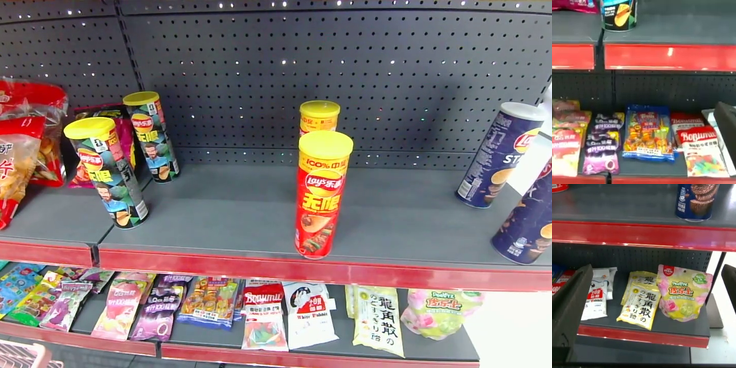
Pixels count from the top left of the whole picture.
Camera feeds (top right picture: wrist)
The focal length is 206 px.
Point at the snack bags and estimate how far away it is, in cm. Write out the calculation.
Position in the image: (606, 142)
Endpoints: (585, 141), (621, 145)
Size in the image = sqrt((621 - 585)^2 + (145 - 141)^2) = 36 px
Physical size ≈ 12.0 cm
Depth = focal length * physical size / size in the image = 206 * 12.0 / 36 = 68.7 cm
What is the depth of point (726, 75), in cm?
70.8
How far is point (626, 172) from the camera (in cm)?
61.4
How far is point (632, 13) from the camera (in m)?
0.351
